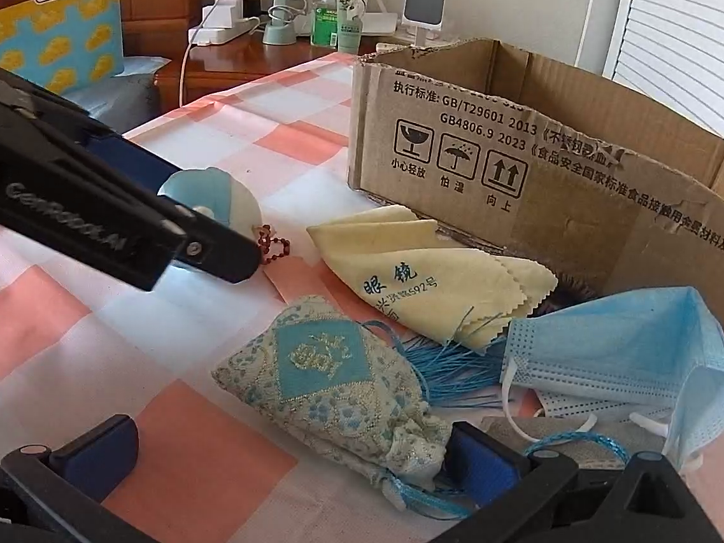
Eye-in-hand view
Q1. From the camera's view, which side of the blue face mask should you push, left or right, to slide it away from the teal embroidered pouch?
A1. Left.

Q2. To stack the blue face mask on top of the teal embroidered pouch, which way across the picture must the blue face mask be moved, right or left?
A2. Left.

